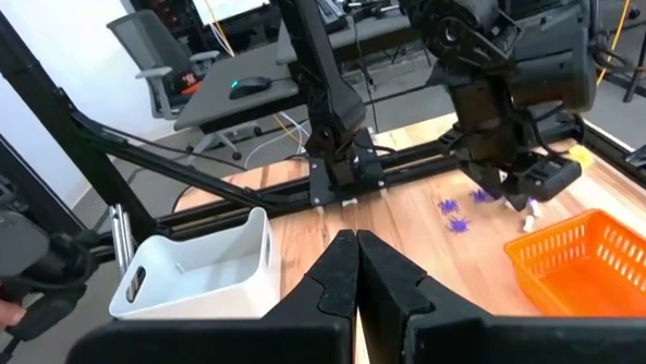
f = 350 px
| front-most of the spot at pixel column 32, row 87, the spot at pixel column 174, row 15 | the spot at pixel column 32, row 87 |
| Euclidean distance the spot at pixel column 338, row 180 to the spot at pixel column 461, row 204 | 191mm |
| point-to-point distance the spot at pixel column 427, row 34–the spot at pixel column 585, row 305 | 311mm |
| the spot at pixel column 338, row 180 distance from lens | 574mm |
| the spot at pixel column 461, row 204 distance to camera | 504mm |
